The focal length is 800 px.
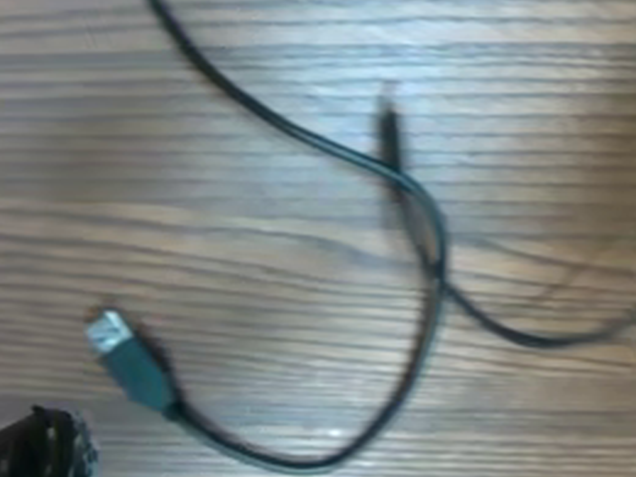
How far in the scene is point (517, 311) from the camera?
334 millimetres

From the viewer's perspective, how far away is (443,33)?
0.32 m

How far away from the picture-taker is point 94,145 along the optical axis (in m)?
0.31

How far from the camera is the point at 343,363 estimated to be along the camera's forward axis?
1.082 feet

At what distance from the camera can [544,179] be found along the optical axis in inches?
12.90

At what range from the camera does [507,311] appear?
13.14 inches

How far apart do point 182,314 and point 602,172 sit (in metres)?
0.18

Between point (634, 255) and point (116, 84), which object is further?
point (634, 255)

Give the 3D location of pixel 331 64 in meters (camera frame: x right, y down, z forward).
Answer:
(0.006, -0.068, 0.313)

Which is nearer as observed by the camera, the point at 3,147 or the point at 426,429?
the point at 3,147

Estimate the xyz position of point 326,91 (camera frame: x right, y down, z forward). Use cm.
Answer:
(0.4, -5.8, 31.4)

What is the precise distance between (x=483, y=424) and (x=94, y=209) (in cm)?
17.8

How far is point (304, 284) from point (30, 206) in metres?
0.10

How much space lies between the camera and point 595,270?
1.100ft

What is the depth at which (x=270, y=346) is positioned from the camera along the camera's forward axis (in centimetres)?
32.6

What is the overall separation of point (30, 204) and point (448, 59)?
0.17 m

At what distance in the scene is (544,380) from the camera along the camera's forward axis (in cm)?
34.0

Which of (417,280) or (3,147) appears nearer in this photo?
(3,147)

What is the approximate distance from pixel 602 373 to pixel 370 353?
0.346ft

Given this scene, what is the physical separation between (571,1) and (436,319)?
14.6 cm

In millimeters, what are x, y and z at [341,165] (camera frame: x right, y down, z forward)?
(10, -29, 319)
